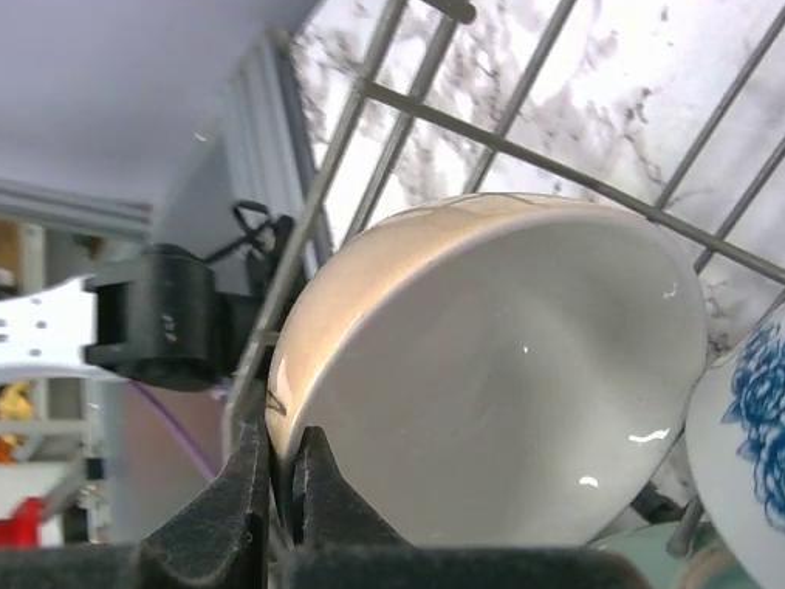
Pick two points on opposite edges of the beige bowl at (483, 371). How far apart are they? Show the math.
Real span ≈ 11.0 cm
Edges: (271, 369), (702, 369)
Span in the image = 702 − 271 = 431 px
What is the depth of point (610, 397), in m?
0.174
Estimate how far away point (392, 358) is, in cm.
16.5
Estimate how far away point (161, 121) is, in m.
0.626
